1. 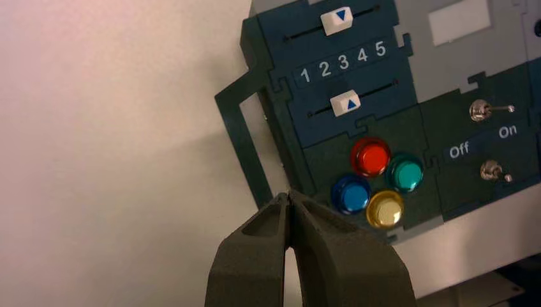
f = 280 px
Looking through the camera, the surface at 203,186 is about 11 inches away.
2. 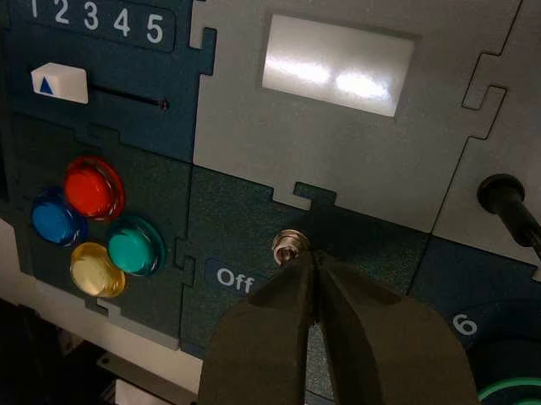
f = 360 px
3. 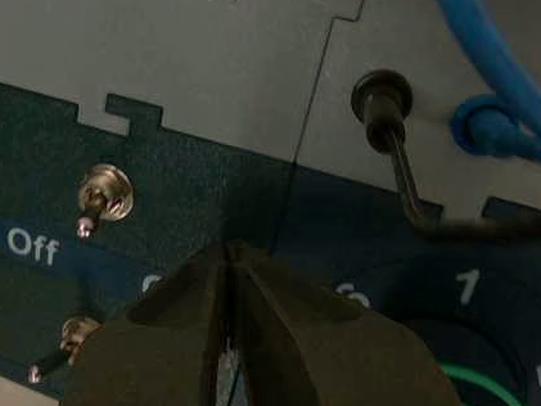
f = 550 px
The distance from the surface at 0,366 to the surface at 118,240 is 3 inches.
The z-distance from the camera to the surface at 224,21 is 5 inches.
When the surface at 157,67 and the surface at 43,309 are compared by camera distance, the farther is the surface at 43,309.
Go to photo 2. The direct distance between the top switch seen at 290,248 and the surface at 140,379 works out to 18 inches.
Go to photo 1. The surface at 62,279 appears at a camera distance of 11 inches.
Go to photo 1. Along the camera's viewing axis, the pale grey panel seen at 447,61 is 8 inches out.
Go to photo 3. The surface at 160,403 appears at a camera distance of 3 inches.
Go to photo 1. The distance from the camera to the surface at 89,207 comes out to 10 inches.
